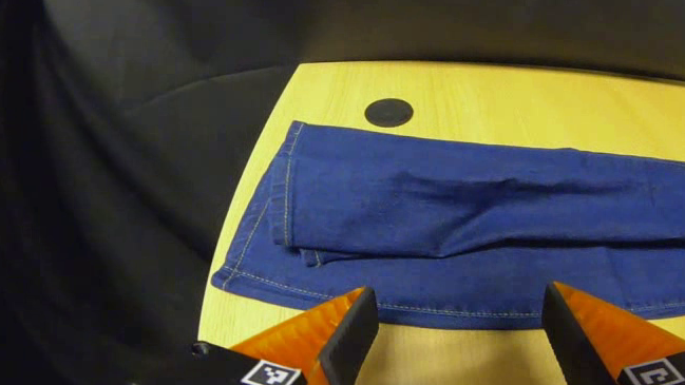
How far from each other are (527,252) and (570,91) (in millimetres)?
277

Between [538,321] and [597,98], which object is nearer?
[538,321]

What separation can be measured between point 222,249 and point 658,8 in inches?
22.46

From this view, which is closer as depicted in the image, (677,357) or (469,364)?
(677,357)

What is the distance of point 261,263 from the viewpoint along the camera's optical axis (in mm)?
235

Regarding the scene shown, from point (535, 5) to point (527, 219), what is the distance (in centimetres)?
29.9

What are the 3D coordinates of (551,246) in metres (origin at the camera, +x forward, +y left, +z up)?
(0.198, -0.140, -0.047)

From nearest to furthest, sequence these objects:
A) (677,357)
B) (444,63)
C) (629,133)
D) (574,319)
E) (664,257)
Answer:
1. (677,357)
2. (574,319)
3. (664,257)
4. (629,133)
5. (444,63)

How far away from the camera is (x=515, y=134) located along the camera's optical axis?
288 millimetres

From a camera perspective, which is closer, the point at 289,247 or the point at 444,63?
the point at 289,247

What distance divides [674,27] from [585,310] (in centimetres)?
47.5

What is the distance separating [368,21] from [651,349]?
0.43 m

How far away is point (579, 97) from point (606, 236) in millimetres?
241

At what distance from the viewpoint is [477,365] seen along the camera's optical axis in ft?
0.53

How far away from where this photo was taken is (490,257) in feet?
0.67

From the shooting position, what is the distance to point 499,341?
0.17 meters

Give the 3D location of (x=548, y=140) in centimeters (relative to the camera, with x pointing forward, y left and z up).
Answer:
(27.5, -19.5, 5.5)

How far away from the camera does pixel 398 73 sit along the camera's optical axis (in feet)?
1.27

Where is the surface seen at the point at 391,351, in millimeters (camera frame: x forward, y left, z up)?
(181, -20, -108)

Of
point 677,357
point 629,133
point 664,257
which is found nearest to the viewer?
point 677,357

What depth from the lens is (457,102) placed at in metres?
0.33

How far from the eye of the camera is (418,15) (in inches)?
13.46

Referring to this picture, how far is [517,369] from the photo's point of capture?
153 mm
